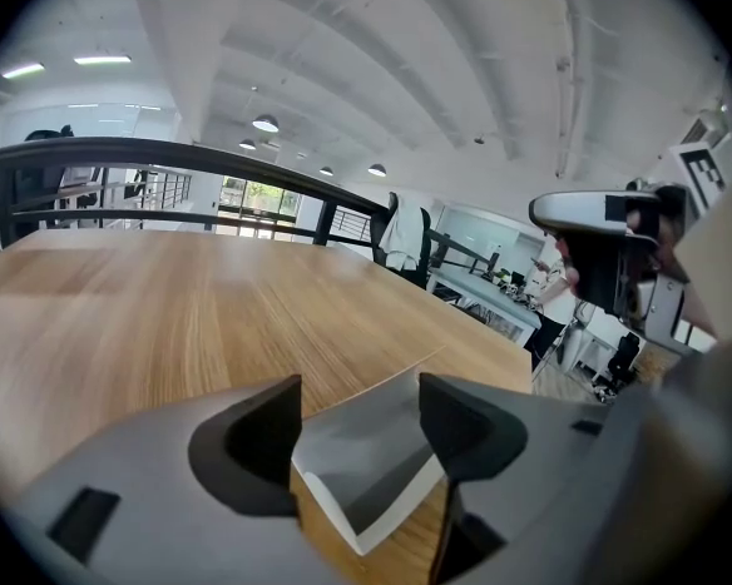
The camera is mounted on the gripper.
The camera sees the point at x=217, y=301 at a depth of 22 cm.
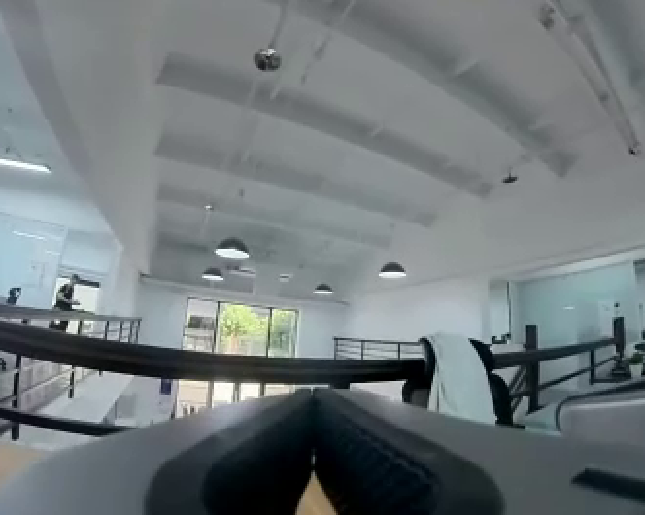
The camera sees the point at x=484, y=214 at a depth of 464 cm.
